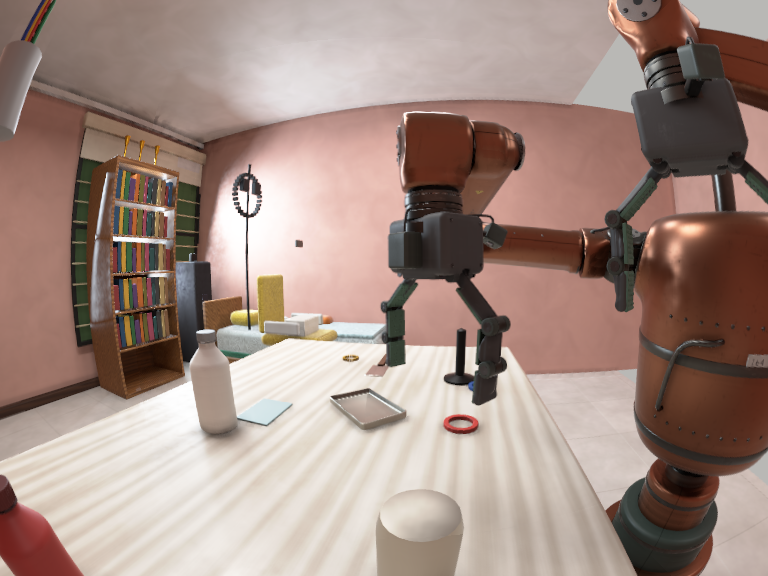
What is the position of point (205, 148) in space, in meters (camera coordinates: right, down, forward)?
(-2.534, -1.980, 3.744)

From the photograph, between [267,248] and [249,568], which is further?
[267,248]

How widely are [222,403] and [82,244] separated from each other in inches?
122.02

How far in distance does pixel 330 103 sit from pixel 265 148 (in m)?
1.024

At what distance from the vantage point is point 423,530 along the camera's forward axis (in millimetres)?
196

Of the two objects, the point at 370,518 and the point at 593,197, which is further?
the point at 593,197

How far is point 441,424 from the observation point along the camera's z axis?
65.7 cm

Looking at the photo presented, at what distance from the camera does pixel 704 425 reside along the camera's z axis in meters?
0.302

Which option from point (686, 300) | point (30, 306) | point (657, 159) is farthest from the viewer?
point (30, 306)

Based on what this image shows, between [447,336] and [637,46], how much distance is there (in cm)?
319.0

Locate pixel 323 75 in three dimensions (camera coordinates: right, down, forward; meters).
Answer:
(-0.574, -2.015, 2.528)

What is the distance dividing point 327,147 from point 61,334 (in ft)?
11.441

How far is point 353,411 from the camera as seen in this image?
0.724m

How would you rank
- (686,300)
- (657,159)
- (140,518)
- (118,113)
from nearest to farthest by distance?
(657,159), (140,518), (686,300), (118,113)

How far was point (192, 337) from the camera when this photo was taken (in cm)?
329.5

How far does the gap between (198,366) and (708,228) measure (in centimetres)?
94.6

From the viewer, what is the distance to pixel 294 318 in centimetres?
248.4

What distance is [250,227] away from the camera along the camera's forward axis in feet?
11.935

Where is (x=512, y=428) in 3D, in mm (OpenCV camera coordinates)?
(279, 305, 609)

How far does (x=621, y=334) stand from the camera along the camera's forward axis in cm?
280.8

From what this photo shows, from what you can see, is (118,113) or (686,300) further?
(118,113)

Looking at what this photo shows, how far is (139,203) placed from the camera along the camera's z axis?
2.296 meters

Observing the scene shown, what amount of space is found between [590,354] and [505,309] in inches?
44.49
